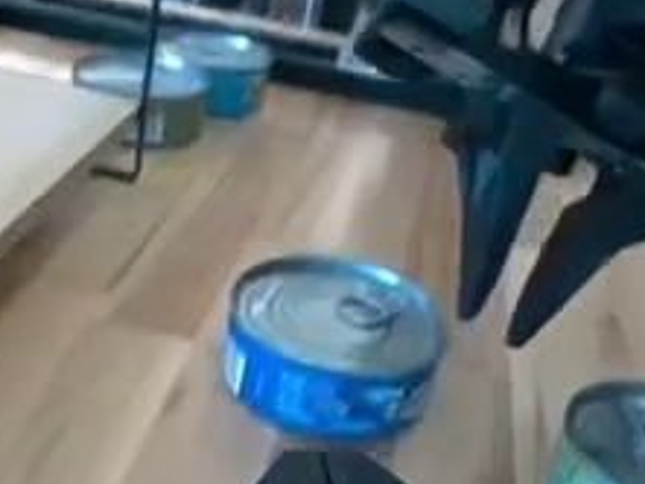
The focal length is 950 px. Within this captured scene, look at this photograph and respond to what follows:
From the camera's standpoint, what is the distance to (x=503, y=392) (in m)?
0.396

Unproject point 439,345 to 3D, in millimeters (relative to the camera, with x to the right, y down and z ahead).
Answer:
(43, 39, 356)

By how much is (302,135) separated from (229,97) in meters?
0.054

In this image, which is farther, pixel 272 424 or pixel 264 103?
pixel 264 103

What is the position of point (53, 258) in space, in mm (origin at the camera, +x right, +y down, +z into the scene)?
(-123, 7, 426)

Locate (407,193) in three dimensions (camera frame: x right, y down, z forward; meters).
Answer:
(0.049, -0.027, 0.574)

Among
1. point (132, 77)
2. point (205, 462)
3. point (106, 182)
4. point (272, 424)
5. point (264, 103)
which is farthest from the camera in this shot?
point (264, 103)

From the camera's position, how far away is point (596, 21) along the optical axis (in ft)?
1.099

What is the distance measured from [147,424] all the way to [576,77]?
7.61 inches

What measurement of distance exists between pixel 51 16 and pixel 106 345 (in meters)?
0.440

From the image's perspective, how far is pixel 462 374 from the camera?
402 mm

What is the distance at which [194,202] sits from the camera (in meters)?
0.511

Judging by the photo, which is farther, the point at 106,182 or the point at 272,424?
the point at 106,182

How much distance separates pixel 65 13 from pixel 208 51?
5.98 inches

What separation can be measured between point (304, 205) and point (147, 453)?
0.788 ft

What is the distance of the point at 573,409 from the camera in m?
0.334

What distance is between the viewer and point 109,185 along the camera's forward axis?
511mm

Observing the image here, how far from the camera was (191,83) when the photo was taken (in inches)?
23.11

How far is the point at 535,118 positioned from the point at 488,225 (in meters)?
0.040

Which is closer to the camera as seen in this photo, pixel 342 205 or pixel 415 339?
pixel 415 339

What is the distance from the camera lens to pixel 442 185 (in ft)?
1.964

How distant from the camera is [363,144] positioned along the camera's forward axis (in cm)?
64.0

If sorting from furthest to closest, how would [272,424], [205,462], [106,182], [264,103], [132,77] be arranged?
[264,103]
[132,77]
[106,182]
[272,424]
[205,462]
